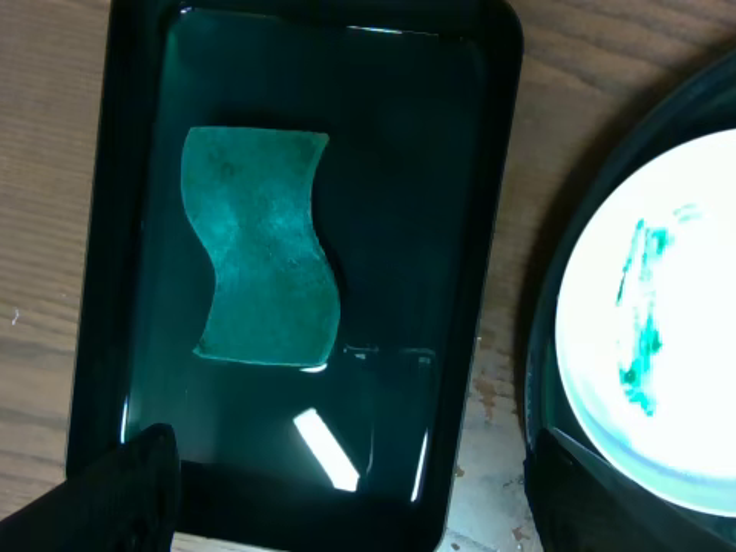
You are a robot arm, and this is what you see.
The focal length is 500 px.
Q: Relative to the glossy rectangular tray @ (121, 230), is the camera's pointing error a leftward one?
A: No.
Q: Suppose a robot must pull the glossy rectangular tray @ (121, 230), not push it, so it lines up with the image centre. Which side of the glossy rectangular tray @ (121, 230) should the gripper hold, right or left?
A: Right.
